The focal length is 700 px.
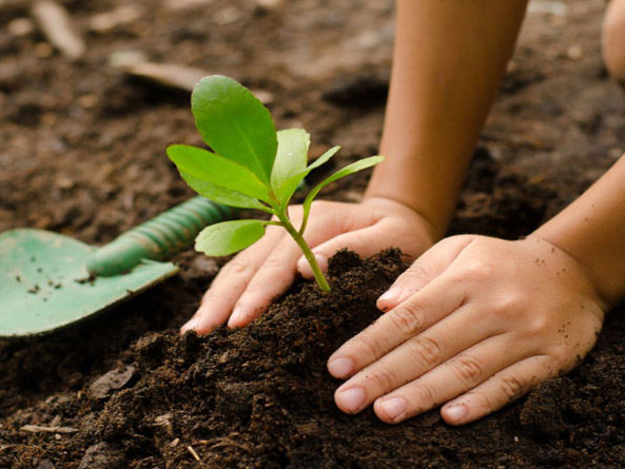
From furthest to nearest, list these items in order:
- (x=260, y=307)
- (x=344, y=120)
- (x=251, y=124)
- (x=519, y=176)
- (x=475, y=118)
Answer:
1. (x=344, y=120)
2. (x=519, y=176)
3. (x=475, y=118)
4. (x=260, y=307)
5. (x=251, y=124)

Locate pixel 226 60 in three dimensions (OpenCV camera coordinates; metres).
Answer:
(-0.36, -0.73, 2.95)

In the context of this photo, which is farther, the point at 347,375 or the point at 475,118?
the point at 475,118

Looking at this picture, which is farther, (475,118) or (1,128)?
(1,128)

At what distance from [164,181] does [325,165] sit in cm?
50

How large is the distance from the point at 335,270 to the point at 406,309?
0.58 ft

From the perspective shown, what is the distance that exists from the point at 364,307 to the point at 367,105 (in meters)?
1.36

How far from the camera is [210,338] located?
52.4 inches

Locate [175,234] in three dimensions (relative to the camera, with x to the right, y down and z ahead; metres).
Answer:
(-0.32, 0.00, 1.64)

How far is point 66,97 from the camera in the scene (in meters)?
2.81

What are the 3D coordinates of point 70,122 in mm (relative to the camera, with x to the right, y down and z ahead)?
(-923, -425, 2654)

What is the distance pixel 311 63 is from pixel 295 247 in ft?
5.34

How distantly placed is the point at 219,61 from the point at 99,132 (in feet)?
2.15

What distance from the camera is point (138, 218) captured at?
201cm

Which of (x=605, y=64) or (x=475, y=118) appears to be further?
(x=605, y=64)

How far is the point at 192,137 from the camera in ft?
7.71

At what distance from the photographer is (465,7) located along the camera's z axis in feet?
5.22

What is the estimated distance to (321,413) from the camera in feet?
3.96

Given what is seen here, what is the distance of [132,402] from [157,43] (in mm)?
2205

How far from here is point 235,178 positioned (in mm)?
1089

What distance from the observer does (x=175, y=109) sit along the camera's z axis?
8.57ft

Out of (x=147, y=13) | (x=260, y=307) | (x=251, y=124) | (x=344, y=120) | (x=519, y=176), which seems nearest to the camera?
(x=251, y=124)

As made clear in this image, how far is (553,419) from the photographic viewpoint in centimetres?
123
